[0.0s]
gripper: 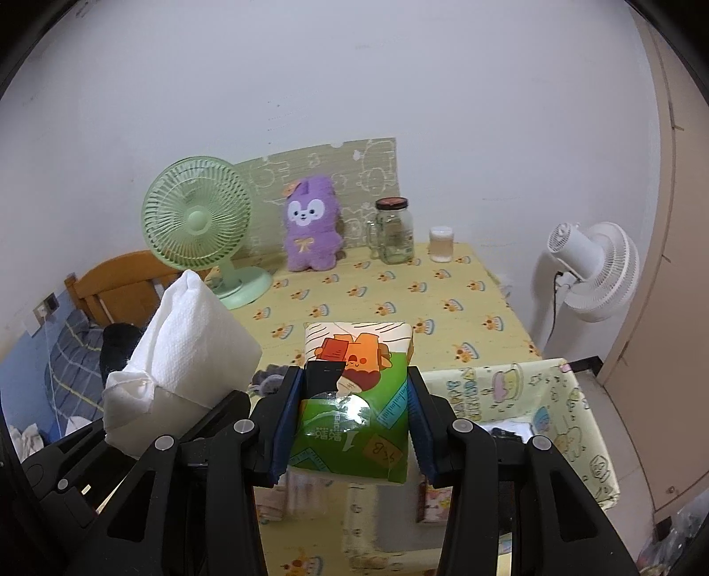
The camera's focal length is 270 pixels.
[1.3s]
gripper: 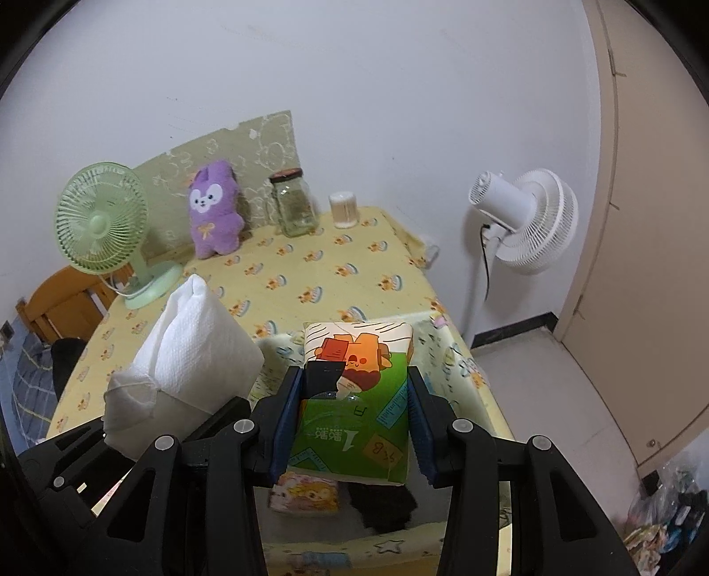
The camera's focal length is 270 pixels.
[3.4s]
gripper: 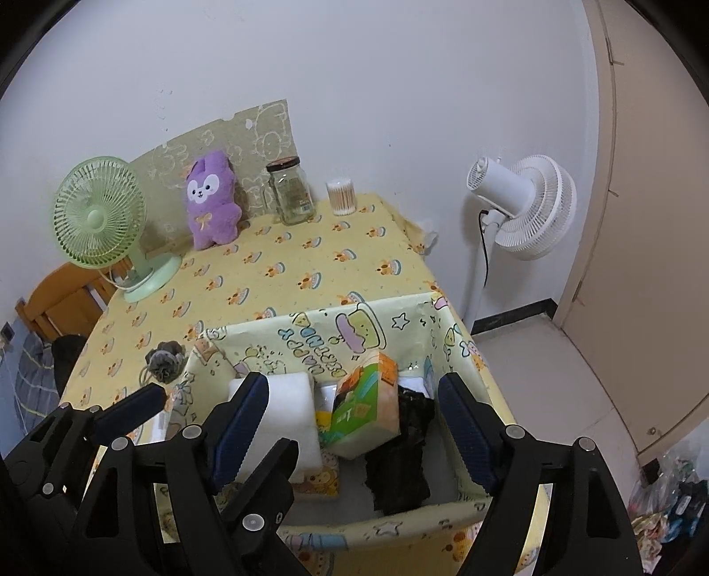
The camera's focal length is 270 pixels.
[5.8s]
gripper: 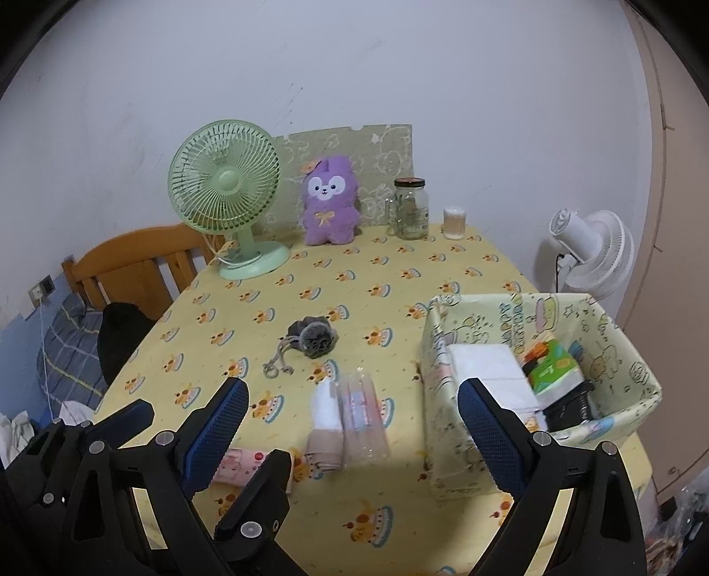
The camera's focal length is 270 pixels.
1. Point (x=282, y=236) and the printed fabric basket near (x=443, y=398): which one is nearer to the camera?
The printed fabric basket near (x=443, y=398) is closer.
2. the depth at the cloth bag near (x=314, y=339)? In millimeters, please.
Somewhere near 311 mm.
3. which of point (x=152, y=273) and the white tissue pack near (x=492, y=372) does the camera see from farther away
It would be point (x=152, y=273).
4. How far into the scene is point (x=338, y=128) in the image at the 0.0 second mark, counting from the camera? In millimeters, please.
Close to 542 mm.
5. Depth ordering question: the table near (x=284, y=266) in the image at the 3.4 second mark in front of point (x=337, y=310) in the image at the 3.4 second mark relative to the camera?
No
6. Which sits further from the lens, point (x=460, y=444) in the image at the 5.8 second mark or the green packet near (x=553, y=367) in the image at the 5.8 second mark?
The green packet near (x=553, y=367) in the image at the 5.8 second mark, I'd say.
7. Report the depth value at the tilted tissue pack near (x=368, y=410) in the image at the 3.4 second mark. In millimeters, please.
About 164 mm.
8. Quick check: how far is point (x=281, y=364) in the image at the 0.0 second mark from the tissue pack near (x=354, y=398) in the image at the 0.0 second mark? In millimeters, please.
Close to 313 mm.
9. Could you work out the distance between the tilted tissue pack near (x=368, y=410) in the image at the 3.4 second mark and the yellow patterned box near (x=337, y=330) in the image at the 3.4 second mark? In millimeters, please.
It's about 64 mm.
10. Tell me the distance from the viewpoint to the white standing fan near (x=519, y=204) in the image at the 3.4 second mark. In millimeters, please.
The depth is 521 mm.
